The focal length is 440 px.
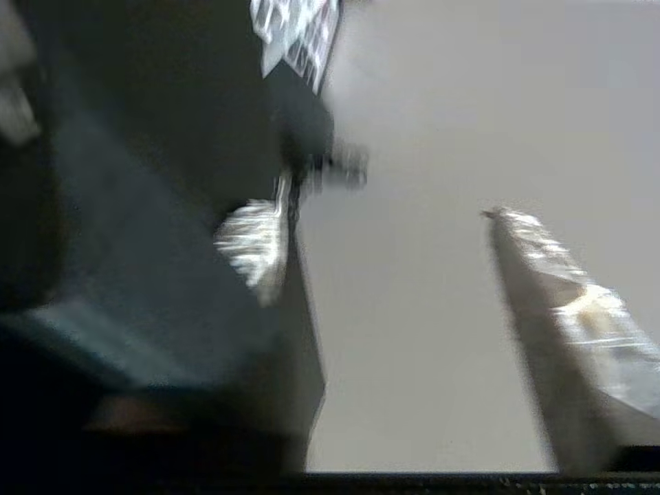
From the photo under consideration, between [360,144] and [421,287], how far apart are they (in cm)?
11.2

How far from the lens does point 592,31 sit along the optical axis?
10.31 inches

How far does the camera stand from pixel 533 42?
27.6cm

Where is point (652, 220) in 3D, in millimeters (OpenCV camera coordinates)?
(186, -16, 248)

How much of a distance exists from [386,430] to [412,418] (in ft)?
0.073

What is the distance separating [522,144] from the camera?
0.278 m

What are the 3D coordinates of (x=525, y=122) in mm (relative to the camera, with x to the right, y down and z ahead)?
(124, -79, 277)

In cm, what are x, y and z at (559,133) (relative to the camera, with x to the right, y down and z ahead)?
(14.2, -7.1, 26.9)

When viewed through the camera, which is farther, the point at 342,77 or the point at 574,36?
the point at 342,77

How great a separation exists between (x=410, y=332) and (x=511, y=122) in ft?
0.505

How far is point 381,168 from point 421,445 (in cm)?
19.4

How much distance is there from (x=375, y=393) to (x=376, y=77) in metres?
0.227

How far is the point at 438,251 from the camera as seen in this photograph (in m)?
0.299

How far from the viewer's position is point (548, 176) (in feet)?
0.890

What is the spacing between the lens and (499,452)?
0.918 ft

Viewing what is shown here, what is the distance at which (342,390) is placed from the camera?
0.326 meters

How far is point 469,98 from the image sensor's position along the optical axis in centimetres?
29.2

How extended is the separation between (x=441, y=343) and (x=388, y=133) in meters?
0.151

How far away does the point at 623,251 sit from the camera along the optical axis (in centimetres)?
25.3
